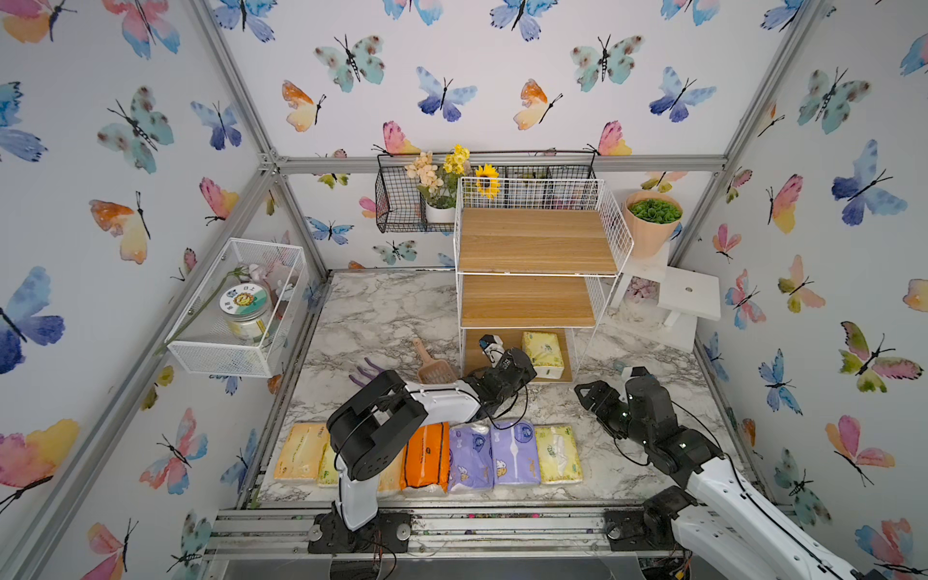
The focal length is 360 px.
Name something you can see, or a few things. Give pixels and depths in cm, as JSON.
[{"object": "white small stand", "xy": [686, 297], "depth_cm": 95.4}, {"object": "aluminium base rail", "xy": [634, 533], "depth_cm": 74.3}, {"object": "pink pot green plant", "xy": [651, 220], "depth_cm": 85.2}]
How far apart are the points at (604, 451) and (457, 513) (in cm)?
36.6
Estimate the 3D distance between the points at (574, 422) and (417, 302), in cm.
58.0
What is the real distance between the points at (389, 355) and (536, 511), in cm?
54.0
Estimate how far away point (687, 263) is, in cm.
119.2
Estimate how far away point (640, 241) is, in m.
0.89
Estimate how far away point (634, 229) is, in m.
0.88
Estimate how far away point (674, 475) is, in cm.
58.0
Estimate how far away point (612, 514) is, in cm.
76.9
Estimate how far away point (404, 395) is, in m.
0.53
